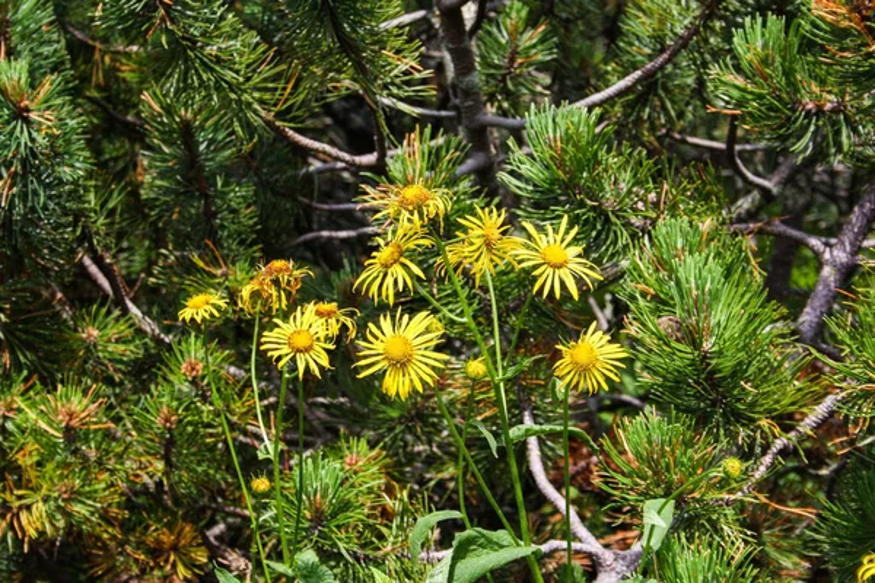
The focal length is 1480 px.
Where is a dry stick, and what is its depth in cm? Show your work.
Pixel: (791, 439)
Opposite edges: (732, 497), (842, 392)
Size in the image = sqrt((842 - 732)^2 + (497 - 392)^2) = 152 px
Actual size: about 10.1 cm
Distance from the camera = focal length * actual size / size in the image = 1480 * 10.1 / 152 = 98.3 cm
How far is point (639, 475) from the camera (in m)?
0.944
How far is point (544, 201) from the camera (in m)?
1.064
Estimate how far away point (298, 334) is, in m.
0.878
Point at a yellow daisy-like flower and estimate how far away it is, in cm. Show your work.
Pixel: (401, 353)
Opposite edges: (400, 311), (401, 400)
Size in the image = sqrt((401 - 400)^2 + (400 - 311)^2) = 89 px
Actual size: about 5.1 cm
Distance from the camera = focal length * actual size / size in the image = 1480 * 5.1 / 89 = 84.8 cm
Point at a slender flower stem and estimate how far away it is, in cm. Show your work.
Pixel: (277, 470)
Opposite edges: (283, 370), (286, 564)
Size in the image = sqrt((286 - 283)^2 + (564 - 370)^2) = 194 px
Actual size: about 11.4 cm
Distance from the camera = focal length * actual size / size in the image = 1480 * 11.4 / 194 = 87.0 cm
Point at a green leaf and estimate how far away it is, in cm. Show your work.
Pixel: (546, 430)
Opposite edges: (511, 430), (591, 437)
Size in the image = sqrt((591 - 511)^2 + (437 - 430)^2) = 80 px
Actual size: about 4.6 cm
Distance from the camera = focal length * actual size / size in the image = 1480 * 4.6 / 80 = 85.1 cm
